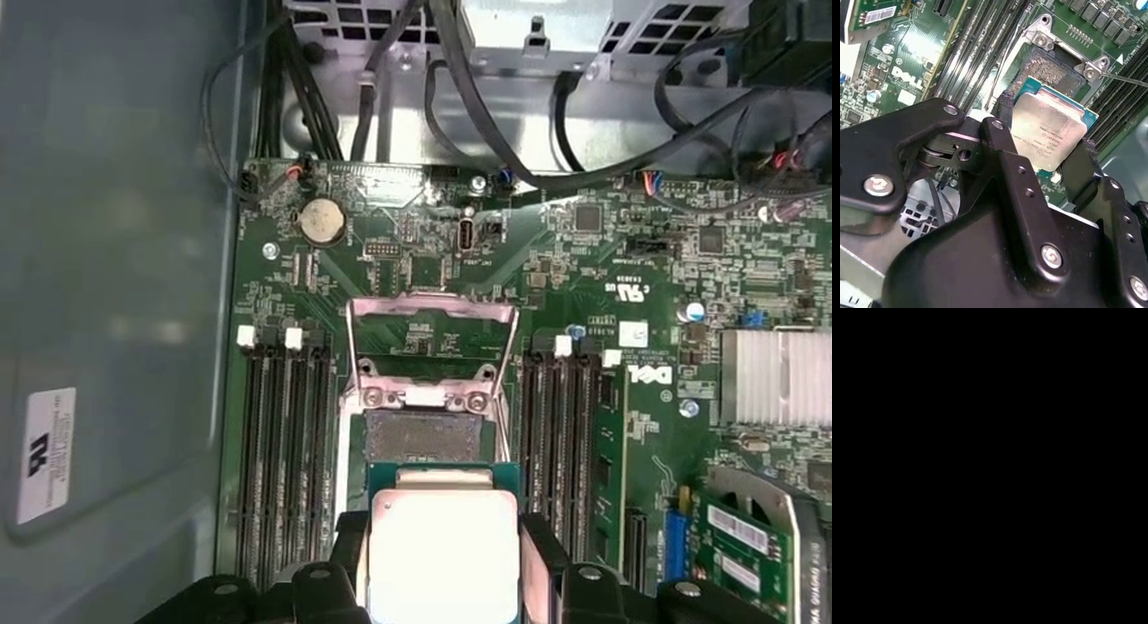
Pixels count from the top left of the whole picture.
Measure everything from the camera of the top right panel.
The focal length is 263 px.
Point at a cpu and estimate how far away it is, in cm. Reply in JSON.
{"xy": [1051, 132], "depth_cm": 14.4}
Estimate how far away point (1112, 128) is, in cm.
23.6
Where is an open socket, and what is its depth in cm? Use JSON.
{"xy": [1044, 65], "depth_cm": 20.6}
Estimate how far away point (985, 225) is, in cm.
6.9
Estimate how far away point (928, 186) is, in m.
0.301
